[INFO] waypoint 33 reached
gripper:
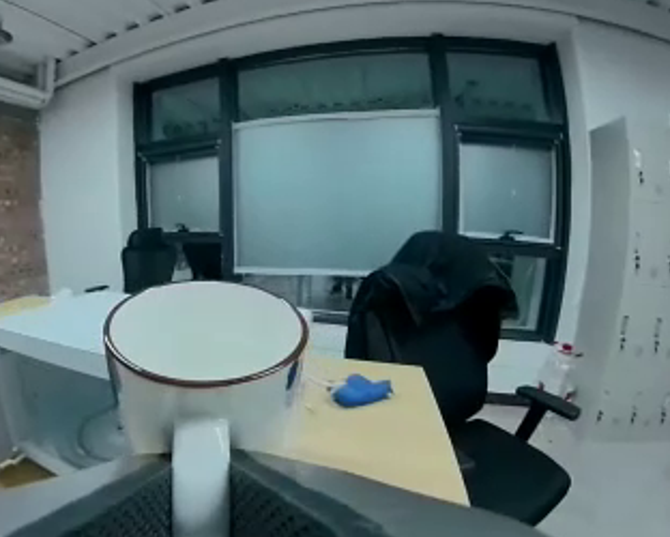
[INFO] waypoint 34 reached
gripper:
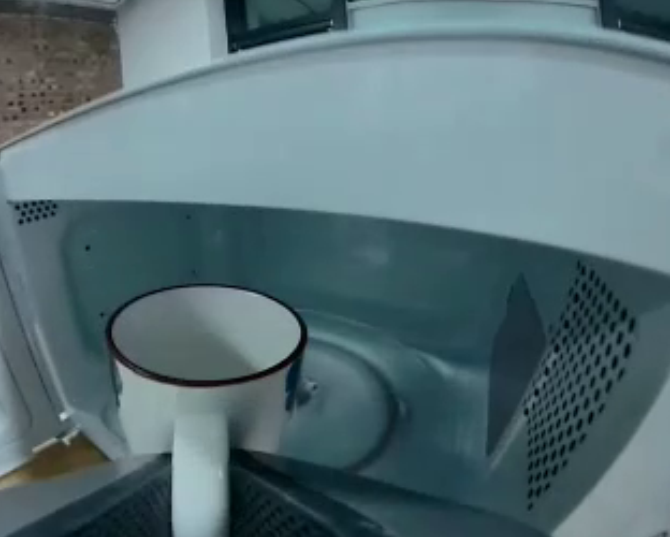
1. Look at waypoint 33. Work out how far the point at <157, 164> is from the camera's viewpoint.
2.72 m
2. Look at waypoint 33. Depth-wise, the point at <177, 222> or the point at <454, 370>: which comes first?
the point at <454, 370>
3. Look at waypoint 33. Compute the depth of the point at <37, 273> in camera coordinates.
2.47 m
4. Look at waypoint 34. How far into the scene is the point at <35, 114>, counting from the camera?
1.78 m
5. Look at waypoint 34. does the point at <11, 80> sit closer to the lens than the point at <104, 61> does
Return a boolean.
true
